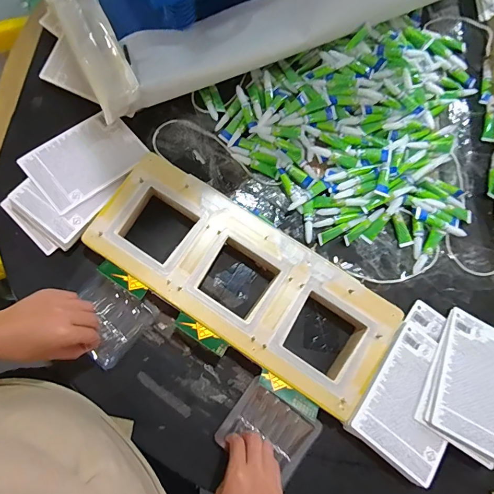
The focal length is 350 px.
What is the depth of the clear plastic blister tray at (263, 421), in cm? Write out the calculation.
Edges: (234, 406), (305, 454)
True span ≈ 11.3 cm
Span in pixels = sqrt((305 - 234)^2 + (454 - 406)^2) = 86 px
Depth = focal length * true span / span in pixels = 350 * 11.3 / 86 = 46.0 cm
